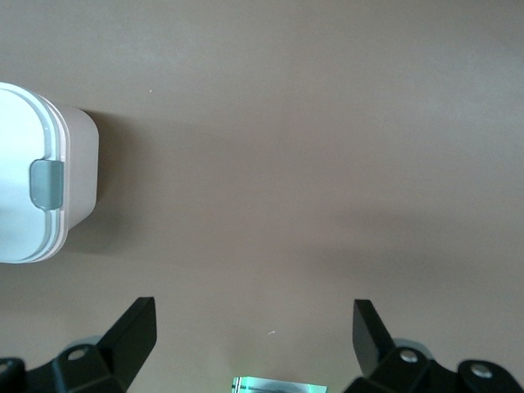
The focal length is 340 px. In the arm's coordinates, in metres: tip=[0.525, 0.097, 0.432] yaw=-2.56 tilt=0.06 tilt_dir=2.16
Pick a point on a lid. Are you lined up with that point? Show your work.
Lid: pixel (31, 166)
Going straight down, the gripper lands at: (271, 175)
Gap right in the image ≈ -0.303 m
Gap up in the image ≈ 0.039 m
Image right, in the arm's axes = (cos(yaw), sin(yaw)) = (cos(-2.56), sin(-2.56)) = (-0.836, -0.549)
Image up, in the arm's axes = (-sin(yaw), cos(yaw)) = (0.549, -0.836)
Move = gap right × image right + gap up × image up = -0.303 × (-0.836, -0.549) + 0.039 × (0.549, -0.836) = (0.275, 0.134) m
Goal = tip + move = (0.525, 0.097) + (0.275, 0.134) = (0.800, 0.231) m
Length of the move = √(0.275² + 0.134²) = 0.306 m
Lined up (within 0.02 m)? 0.306 ≥ 0.02, so no
